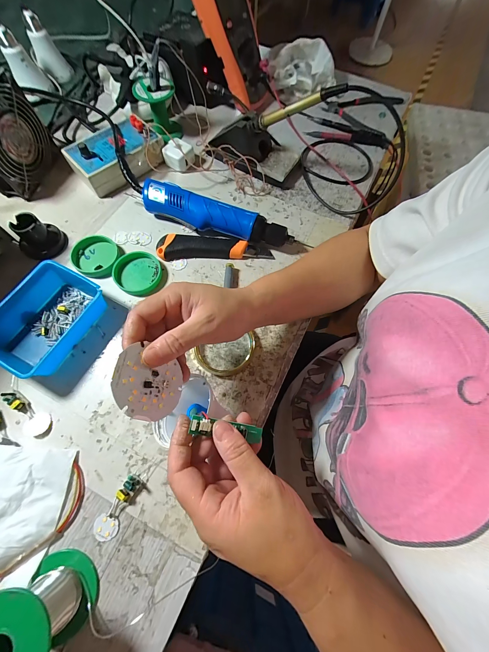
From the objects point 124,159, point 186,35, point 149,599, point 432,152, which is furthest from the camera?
point 432,152

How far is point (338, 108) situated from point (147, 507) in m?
0.721

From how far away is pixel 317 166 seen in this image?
0.465 meters

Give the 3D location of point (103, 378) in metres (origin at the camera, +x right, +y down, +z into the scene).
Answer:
(-0.173, 0.064, 0.313)

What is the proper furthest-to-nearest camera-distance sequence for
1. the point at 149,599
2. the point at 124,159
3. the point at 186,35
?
1. the point at 186,35
2. the point at 124,159
3. the point at 149,599

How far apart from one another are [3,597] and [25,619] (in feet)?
0.074

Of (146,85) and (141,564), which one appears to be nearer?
(141,564)

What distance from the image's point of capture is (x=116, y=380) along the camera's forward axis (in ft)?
0.586

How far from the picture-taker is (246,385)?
0.316 metres

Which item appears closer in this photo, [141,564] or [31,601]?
[31,601]

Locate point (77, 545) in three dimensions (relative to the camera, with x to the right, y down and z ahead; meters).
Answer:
(-0.165, 0.217, 0.253)

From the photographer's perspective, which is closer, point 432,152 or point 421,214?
point 421,214

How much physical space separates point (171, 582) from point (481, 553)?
0.259 metres

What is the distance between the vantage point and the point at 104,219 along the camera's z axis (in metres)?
0.408

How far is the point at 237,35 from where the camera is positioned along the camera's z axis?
0.417 metres

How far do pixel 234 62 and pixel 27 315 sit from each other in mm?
535

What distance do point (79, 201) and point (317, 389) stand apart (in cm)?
49.2

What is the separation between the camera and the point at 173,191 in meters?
0.378

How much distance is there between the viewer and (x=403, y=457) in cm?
17.1

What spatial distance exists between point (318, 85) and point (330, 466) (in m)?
0.691

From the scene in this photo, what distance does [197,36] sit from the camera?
0.452 meters

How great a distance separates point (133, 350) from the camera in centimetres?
19.7

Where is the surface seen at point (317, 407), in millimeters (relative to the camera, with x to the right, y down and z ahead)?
(92, 104, 324)
